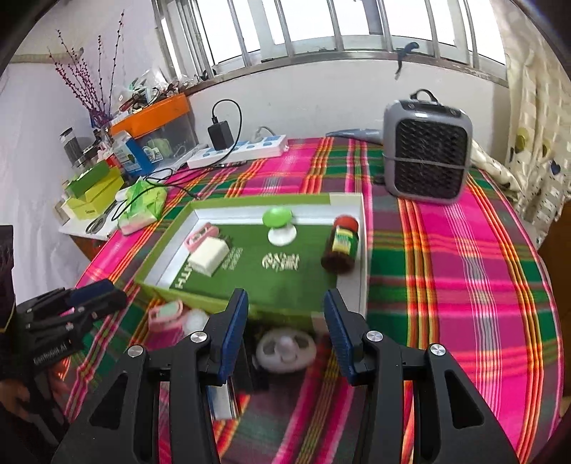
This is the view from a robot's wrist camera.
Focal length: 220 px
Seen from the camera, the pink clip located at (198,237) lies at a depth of 27.1 cm.
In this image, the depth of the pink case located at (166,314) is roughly 18.3 cm.
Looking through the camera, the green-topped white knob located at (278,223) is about 23.1 cm away.
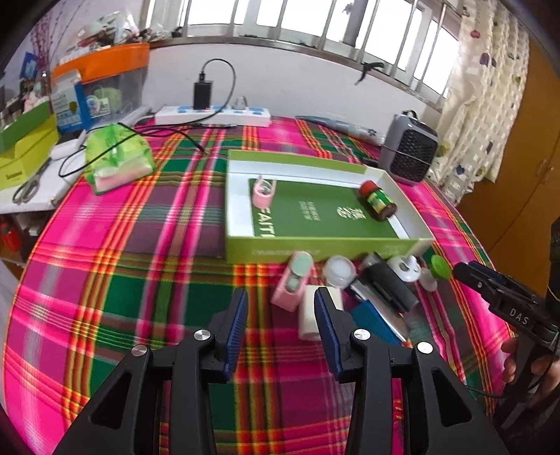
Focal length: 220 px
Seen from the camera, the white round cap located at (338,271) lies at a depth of 17.8 cm.
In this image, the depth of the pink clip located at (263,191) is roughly 23.7 cm.
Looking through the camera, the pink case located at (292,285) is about 15.8 cm away.
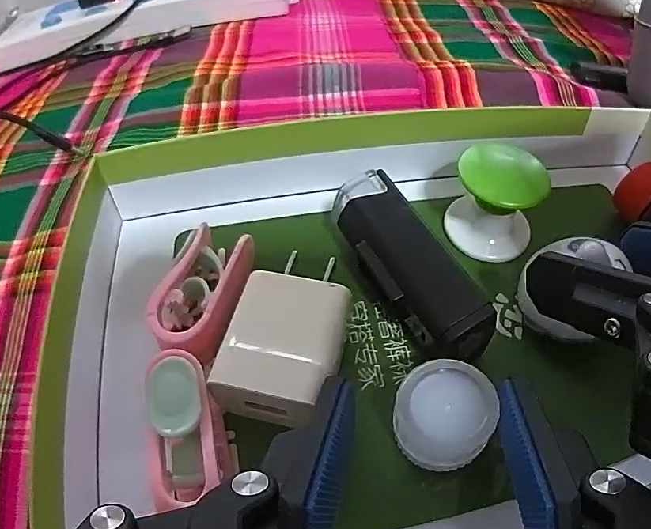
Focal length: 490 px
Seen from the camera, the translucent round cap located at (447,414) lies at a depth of 11.5 cm.
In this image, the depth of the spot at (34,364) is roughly 15.2 cm.
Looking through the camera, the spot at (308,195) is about 19.0 cm away.
